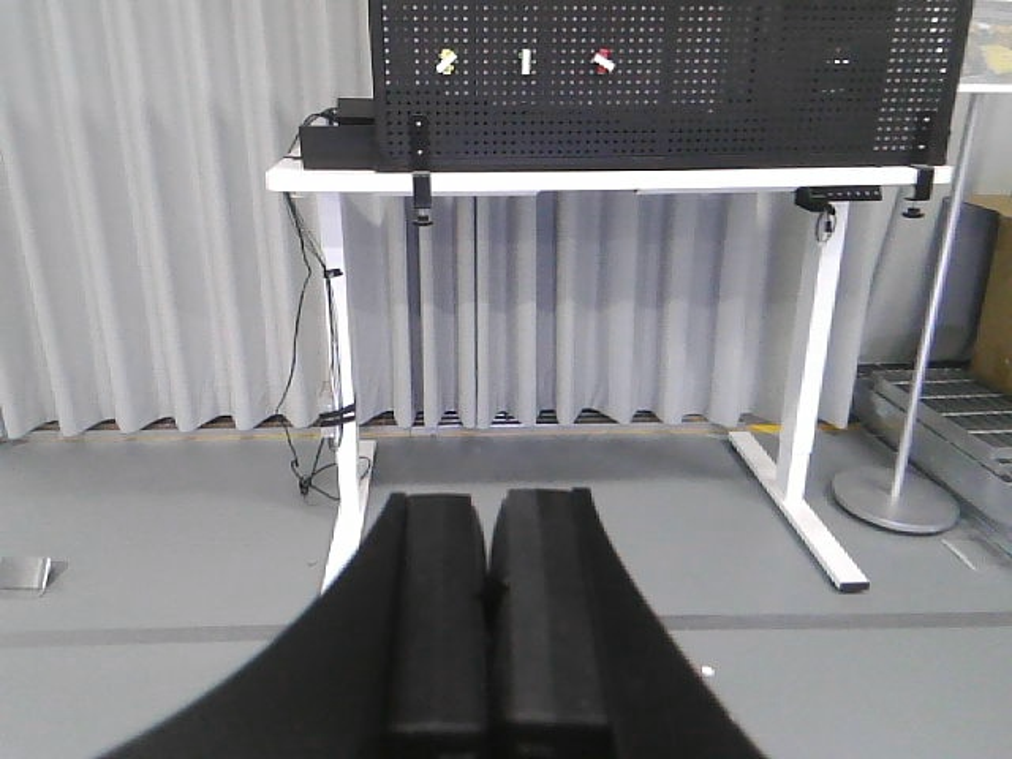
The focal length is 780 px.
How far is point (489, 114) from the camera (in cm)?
128.4
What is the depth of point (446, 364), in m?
2.17
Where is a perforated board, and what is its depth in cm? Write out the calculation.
Pixel: (732, 83)
Opposite edges: (375, 85), (955, 85)
Apparent size = 955 − 375 = 580 px
Real size ≈ 97.5 cm
Depth = focal length × real size / apparent size = 780 × 97.5 / 580 = 131.1 cm
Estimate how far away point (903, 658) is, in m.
1.40
